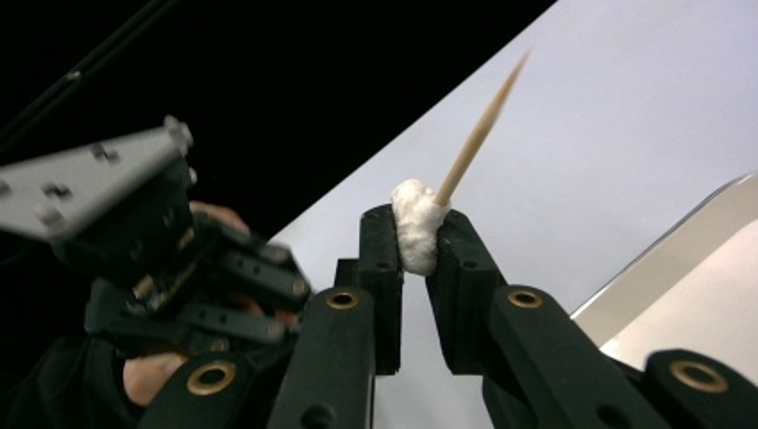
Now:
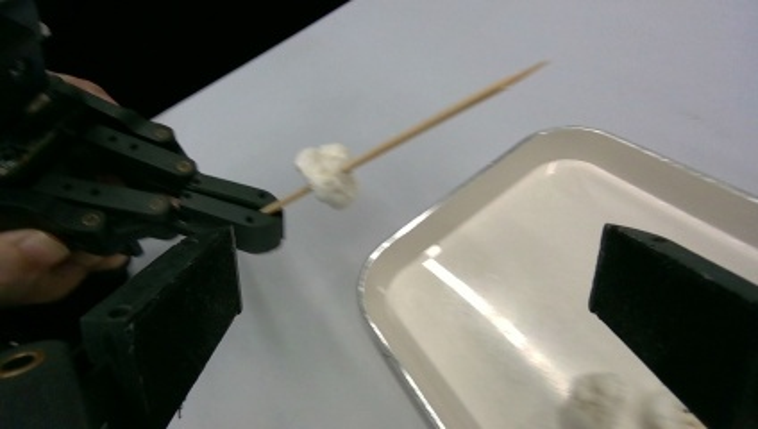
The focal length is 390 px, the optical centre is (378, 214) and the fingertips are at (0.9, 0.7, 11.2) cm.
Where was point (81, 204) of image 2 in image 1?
[211, 332]
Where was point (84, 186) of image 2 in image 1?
[215, 313]
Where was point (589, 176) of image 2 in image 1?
out of view
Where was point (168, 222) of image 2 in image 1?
[285, 343]
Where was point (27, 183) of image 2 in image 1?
[172, 313]
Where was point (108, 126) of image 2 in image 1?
[237, 250]
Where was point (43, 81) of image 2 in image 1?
[189, 220]
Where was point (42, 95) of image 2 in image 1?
[189, 230]
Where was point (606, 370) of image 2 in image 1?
out of view
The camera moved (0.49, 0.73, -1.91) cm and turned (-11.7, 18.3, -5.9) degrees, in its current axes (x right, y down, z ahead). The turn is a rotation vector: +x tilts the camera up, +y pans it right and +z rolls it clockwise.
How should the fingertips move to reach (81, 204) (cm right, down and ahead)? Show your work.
Same point in image 1: (211, 332)
Lens distortion: too large to triangulate
Depth by eye ≈ 14.3 cm
Right of the camera = (x - centre x) × depth / focal length = (81 - 378) × 14.3 / 390 = -10.9 cm
Down from the camera = (y - centre y) × depth / focal length = (204 - 214) × 14.3 / 390 = -0.4 cm
Offset = (right, down, depth) - fingertips = (-10.9, -0.4, 14.3) - (0.9, 0.7, 11.2) = (-11.8, -1.1, 3.1) cm
Between the fingers? no
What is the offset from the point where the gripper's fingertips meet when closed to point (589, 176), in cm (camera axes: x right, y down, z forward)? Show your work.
Same point in image 1: out of view, so can't triangulate
Depth by eye ≈ 20.1 cm
Right of the camera = (x - centre x) × depth / focal length = (589 - 378) × 20.1 / 390 = 10.9 cm
Down from the camera = (y - centre y) × depth / focal length = (176 - 214) × 20.1 / 390 = -2.0 cm
Offset = (right, down, depth) - fingertips = (10.9, -2.0, 20.1) - (0.9, 0.7, 11.2) = (10.0, -2.7, 8.9) cm
Between the fingers? no
